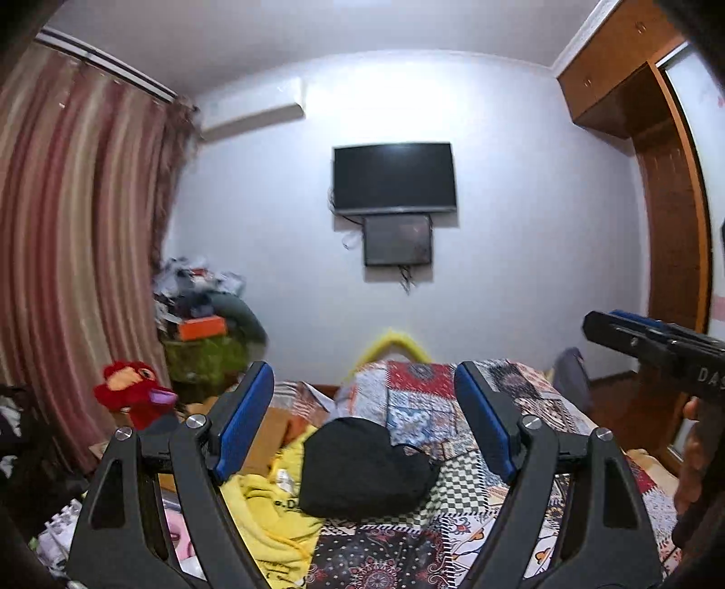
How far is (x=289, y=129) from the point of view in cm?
165.3

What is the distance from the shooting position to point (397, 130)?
1.579 metres

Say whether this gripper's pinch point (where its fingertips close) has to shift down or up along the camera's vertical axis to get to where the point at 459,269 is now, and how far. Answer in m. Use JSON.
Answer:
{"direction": "up", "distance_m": 0.178}

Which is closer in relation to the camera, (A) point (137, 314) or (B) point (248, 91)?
(A) point (137, 314)

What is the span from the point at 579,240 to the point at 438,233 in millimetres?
1102

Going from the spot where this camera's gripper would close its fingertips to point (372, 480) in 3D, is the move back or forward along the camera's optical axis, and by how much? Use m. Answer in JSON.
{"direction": "forward", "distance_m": 0.303}

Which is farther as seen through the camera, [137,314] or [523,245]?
[523,245]

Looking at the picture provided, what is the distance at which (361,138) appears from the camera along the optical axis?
1.609 metres

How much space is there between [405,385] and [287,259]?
1205 mm

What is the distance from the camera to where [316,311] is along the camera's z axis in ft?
5.721

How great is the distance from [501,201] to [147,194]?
7.769 ft

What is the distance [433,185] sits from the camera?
1.533 m

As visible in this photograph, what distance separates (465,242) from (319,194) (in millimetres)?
967

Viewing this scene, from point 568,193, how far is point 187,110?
117.83 inches

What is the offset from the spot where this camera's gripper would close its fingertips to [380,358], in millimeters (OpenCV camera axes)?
(113, 377, 1580)

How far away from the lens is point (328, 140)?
1.633m

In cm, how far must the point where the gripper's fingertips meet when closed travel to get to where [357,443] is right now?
50.3

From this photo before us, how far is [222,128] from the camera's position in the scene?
1615mm

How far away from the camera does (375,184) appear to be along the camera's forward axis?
1.571 metres

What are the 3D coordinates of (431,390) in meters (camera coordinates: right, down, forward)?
(0.224, 0.318, 0.839)

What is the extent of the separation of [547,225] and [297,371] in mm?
1982

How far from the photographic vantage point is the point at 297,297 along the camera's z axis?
5.734ft

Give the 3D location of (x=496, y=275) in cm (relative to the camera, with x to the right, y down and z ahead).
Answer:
(84.8, -11.0, 160.7)

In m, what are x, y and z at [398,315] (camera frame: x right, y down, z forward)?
(0.219, 0.136, 1.693)
